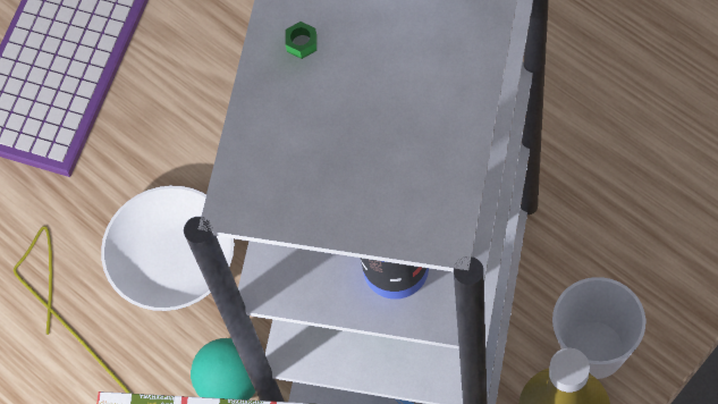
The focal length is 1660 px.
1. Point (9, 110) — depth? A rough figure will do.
1.7 meters
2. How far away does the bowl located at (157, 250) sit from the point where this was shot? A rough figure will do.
1.7 meters
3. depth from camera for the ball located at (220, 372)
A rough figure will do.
1.5 meters
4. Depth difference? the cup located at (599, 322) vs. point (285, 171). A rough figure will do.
0.6 meters
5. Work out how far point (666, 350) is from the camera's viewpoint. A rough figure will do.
1.6 meters
